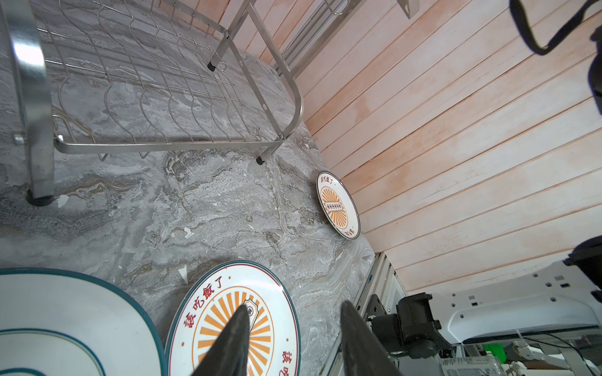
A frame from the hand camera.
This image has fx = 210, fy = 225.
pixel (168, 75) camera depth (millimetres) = 361
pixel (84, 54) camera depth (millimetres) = 272
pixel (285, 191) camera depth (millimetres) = 459
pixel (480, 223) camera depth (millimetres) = 585
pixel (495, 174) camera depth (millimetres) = 551
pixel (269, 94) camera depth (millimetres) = 615
